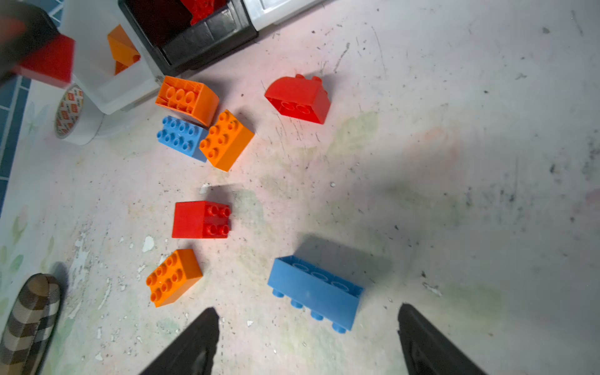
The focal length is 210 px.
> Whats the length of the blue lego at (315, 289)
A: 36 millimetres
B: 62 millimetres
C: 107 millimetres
B: 62 millimetres
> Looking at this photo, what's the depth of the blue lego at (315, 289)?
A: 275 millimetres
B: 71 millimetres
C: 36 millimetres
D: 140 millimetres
D: 140 millimetres
